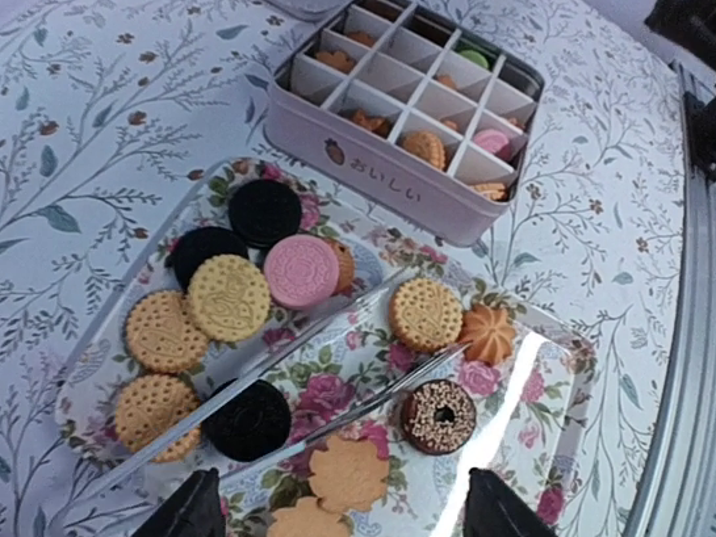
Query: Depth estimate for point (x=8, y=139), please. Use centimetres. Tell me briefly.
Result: 26.4 centimetres.
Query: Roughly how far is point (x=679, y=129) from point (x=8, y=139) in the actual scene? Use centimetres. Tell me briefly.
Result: Just about 77.3 centimetres.
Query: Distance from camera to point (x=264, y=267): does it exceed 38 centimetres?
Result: no
